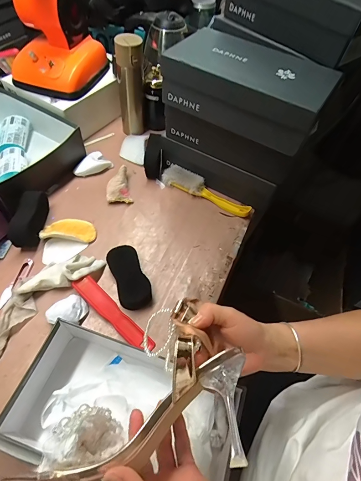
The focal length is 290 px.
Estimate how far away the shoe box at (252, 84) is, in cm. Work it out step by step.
Opposite edges: (164, 52), (317, 115)
Actual size ≈ 32.4 cm
Apparent size = sqrt((317 - 164)^2 + (115 - 52)^2) = 165 px
Depth = focal length * actual size / apparent size = 290 * 32.4 / 165 = 56.9 cm
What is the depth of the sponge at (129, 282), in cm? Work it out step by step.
Opposite edges: (120, 245), (140, 310)
Actual size ≈ 13.3 cm
Apparent size = sqrt((140 - 120)^2 + (310 - 245)^2) = 68 px
Depth = focal length * actual size / apparent size = 290 * 13.3 / 68 = 56.7 cm
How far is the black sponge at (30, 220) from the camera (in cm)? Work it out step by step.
Opposite edges: (37, 190), (19, 248)
Actual size ≈ 12.6 cm
Apparent size = sqrt((37 - 19)^2 + (248 - 190)^2) = 61 px
Depth = focal length * actual size / apparent size = 290 * 12.6 / 61 = 59.9 cm
